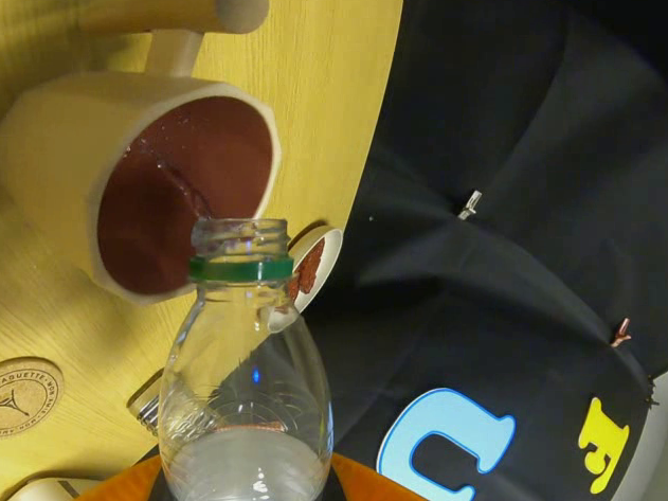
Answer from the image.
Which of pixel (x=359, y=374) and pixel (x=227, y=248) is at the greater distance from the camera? Pixel (x=359, y=374)
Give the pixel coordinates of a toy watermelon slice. Not in view
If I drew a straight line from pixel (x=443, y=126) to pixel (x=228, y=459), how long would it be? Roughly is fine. About 100 cm
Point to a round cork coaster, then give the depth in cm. (x=10, y=398), 14 cm
